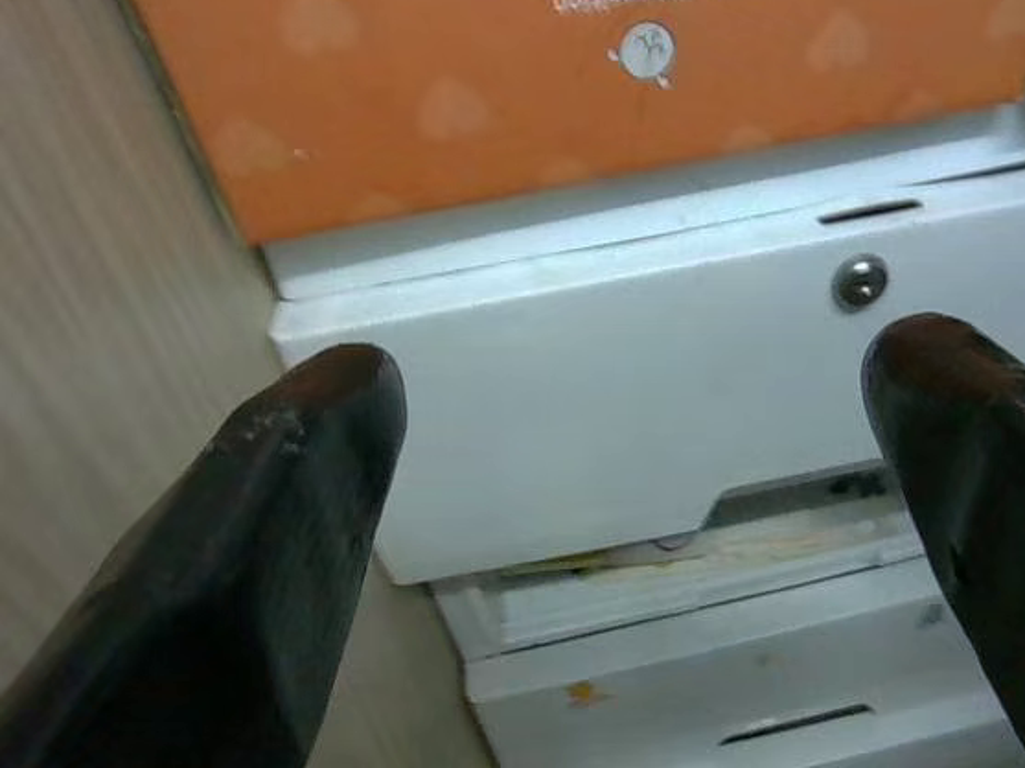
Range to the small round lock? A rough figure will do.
10 inches
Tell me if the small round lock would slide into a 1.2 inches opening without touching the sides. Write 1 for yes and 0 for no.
1
